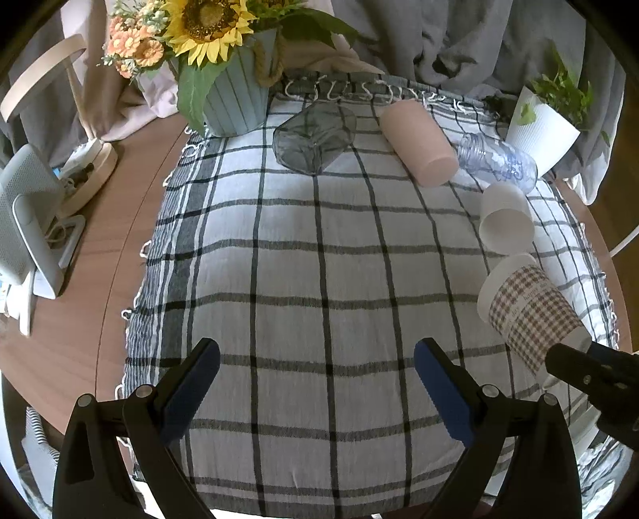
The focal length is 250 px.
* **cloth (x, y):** (300, 260)
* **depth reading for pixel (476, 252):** 0.225 m.
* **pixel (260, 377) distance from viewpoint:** 0.172 m.
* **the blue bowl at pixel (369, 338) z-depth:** No blue bowl in view.
